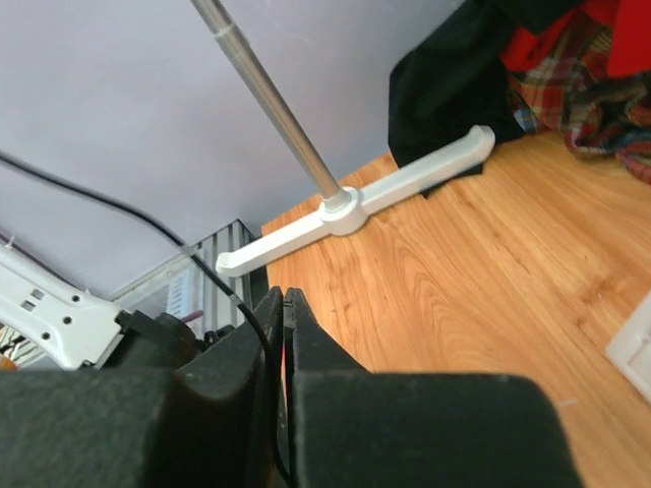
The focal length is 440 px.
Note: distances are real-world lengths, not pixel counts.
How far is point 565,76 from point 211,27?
0.335 m

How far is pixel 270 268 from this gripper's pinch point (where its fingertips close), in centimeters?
42.0

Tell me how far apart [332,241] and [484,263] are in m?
0.191

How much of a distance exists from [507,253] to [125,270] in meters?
0.575

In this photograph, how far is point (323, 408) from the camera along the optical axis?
0.105 feet

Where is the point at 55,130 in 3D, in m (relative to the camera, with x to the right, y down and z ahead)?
(-0.347, -0.145, 0.540)

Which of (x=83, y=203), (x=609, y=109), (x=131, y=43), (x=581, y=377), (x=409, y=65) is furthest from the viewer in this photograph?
(x=83, y=203)

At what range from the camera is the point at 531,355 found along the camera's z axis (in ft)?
1.106

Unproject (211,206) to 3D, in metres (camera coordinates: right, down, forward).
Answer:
(-0.175, -0.056, 0.657)

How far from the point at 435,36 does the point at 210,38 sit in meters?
0.262

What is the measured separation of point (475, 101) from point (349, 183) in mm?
193

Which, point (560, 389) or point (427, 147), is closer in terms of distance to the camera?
point (560, 389)

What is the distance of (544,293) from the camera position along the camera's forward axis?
1.195ft

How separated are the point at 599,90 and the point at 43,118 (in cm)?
61.1

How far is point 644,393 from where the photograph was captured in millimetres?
264

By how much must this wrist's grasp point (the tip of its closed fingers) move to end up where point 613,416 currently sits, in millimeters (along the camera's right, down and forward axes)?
(198, 92, 140)

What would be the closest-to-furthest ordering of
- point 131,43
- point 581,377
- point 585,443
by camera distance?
1. point 585,443
2. point 581,377
3. point 131,43

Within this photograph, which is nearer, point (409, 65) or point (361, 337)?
point (361, 337)

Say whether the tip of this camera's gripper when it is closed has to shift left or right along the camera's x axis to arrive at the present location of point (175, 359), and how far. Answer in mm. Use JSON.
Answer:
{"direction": "left", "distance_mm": 112}

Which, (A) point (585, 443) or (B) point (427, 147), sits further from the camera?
(B) point (427, 147)

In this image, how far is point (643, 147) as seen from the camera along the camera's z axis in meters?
0.379

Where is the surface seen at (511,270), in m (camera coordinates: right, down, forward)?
(0.163, 0.024, 0.393)

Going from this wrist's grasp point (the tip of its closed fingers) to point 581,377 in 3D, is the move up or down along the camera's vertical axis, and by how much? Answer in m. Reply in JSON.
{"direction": "down", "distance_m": 0.075}

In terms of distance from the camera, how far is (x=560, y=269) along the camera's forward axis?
37.0cm

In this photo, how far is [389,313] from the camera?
1.399ft

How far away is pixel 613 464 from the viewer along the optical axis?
0.896ft

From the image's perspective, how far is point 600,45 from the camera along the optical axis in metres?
0.403
